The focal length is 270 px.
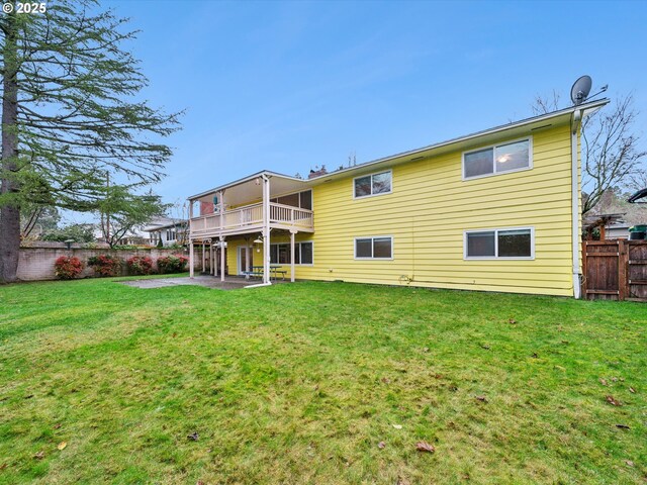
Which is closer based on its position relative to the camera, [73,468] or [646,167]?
[73,468]

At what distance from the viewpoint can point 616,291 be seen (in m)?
6.93

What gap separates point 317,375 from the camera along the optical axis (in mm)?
3252

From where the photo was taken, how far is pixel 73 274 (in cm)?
1482

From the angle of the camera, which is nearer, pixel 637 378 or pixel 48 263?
pixel 637 378

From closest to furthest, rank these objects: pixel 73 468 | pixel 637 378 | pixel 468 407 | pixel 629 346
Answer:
pixel 73 468
pixel 468 407
pixel 637 378
pixel 629 346

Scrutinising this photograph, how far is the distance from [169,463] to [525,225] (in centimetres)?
941

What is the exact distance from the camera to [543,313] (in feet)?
18.9

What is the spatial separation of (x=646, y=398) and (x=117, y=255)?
2155cm

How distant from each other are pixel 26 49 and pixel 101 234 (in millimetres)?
27070

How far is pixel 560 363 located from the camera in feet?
11.4

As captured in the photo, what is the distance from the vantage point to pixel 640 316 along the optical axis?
5.36m

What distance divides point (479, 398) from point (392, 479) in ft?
4.69

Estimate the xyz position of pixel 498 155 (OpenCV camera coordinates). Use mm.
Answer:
(5451, -2718, 8398)

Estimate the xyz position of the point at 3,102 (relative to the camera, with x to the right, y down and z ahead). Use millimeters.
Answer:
(-14486, -6339, 12234)

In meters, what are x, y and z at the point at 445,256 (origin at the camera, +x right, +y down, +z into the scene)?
(4.21, 0.47, 9.34)

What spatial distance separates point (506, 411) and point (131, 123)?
18892 millimetres

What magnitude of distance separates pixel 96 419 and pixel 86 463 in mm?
620

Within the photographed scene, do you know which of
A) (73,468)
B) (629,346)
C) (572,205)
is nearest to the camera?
(73,468)

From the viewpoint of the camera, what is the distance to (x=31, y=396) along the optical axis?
9.37 feet

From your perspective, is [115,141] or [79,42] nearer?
[79,42]

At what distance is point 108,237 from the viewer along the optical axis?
78.2 feet

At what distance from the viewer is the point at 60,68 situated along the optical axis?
12312 mm
